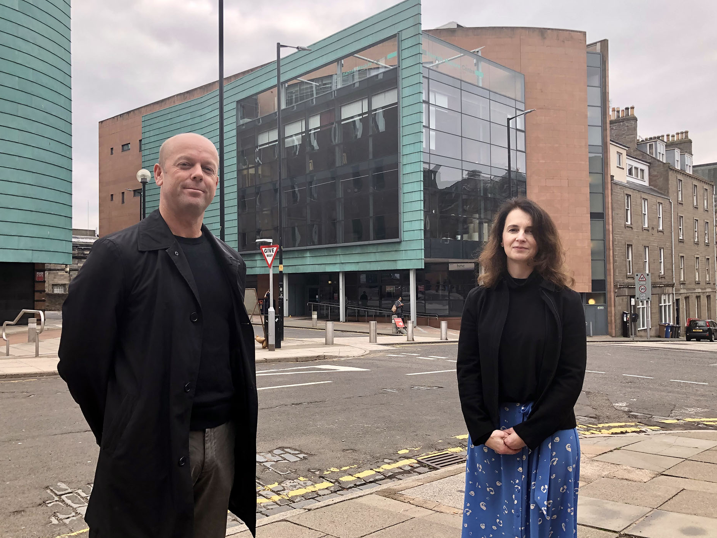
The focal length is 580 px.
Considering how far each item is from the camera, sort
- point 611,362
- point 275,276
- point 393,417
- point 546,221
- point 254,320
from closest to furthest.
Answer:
point 546,221 → point 393,417 → point 611,362 → point 254,320 → point 275,276

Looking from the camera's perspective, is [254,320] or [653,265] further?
[653,265]

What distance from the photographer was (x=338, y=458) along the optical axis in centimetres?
627

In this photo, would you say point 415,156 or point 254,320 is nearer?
point 415,156

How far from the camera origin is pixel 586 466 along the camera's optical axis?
18.9 ft

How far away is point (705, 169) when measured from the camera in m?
67.3

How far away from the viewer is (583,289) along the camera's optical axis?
3749cm

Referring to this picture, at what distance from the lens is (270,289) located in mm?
19632

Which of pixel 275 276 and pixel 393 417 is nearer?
pixel 393 417

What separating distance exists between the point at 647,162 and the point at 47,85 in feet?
138

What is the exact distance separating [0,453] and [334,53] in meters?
30.5

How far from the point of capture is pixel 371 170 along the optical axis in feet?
104

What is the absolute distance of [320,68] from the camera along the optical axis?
3411cm

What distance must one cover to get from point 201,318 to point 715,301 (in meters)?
61.0

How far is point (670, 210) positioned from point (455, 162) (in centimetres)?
2415

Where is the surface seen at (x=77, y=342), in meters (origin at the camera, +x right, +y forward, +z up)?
(-1.09, 2.25, -0.29)

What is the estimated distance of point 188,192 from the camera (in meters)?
2.52

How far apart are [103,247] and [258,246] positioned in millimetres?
36306

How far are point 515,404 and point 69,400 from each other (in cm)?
845

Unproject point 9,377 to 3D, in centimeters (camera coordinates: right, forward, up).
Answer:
(-713, 1181, -221)

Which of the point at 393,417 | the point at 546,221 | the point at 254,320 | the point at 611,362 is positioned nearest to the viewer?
the point at 546,221

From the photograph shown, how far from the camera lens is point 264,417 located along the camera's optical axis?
8104 mm

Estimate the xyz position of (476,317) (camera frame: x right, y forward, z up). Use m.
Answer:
(0.66, 3.26, -0.27)
